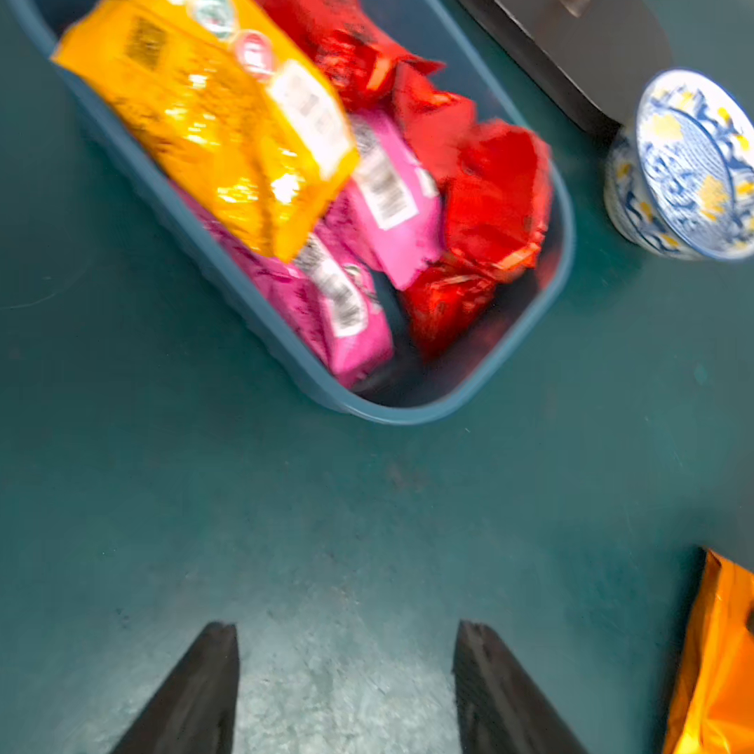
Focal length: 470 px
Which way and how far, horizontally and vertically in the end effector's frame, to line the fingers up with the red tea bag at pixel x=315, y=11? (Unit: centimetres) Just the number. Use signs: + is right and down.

(-1.5, -13.2)

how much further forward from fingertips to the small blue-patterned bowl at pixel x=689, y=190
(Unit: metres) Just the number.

0.293

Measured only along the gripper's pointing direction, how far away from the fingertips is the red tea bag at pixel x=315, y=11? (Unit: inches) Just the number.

7.2

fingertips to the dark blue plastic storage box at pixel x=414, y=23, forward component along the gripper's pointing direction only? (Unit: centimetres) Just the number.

22.0

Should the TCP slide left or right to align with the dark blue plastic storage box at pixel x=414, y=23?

right

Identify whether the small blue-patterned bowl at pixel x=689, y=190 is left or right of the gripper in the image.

right

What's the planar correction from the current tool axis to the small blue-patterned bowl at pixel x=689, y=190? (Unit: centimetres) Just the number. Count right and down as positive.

(24.0, -5.6)

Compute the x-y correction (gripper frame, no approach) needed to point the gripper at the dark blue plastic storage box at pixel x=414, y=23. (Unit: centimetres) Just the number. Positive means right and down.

(3.1, -13.4)

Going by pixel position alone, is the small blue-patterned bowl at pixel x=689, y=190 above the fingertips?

yes

